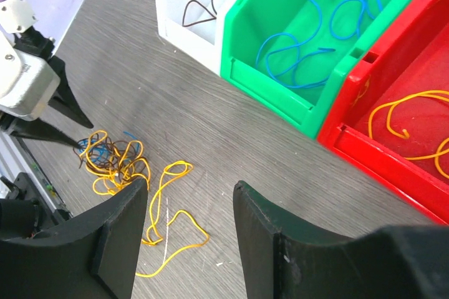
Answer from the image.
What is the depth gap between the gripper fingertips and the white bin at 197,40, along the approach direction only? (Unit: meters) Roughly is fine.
about 0.20 meters

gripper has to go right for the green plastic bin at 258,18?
yes

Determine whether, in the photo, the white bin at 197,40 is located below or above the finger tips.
above

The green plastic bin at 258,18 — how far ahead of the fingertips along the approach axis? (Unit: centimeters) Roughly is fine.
about 18 centimeters

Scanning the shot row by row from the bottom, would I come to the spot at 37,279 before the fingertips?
yes

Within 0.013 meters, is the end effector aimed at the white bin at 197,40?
no

